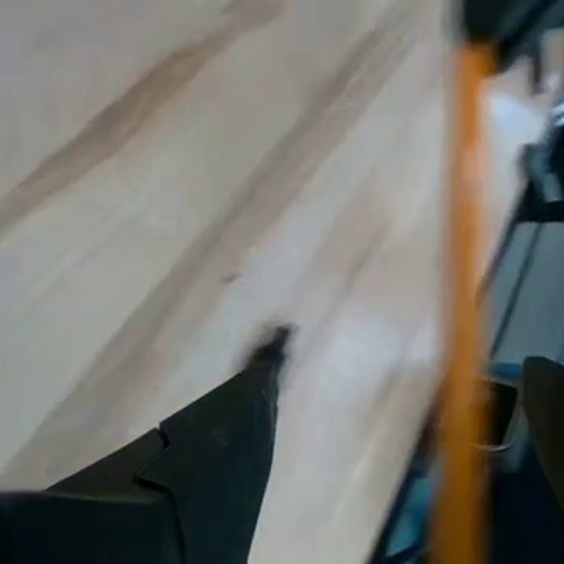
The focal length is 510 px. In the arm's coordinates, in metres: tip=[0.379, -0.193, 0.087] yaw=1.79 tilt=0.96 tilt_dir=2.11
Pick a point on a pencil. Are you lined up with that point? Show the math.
Pencil: pixel (472, 282)
Where the gripper would land if it went straight down: (160, 332)
Offset right in the image ≈ -0.005 m, ignoring height (the point only appears right of the landing spot because of the viewpoint)
Offset up in the image ≈ 0.021 m
Image right, in the arm's axes = (cos(yaw), sin(yaw)) = (cos(1.79), sin(1.79)) = (-0.217, 0.976)
Image up, in the arm's axes = (-sin(yaw), cos(yaw)) = (-0.976, -0.217)
Move = offset right × image right + offset up × image up = -0.005 × (-0.217, 0.976) + 0.021 × (-0.976, -0.217) = (-0.019, -0.009) m
Target = tip + move = (0.379, -0.193) + (-0.019, -0.009) = (0.360, -0.202) m
Length of the move = √((-0.019)² + (-0.009)²) = 0.021 m
Lined up (within 0.02 m)? 0.021 ≥ 0.02, so no
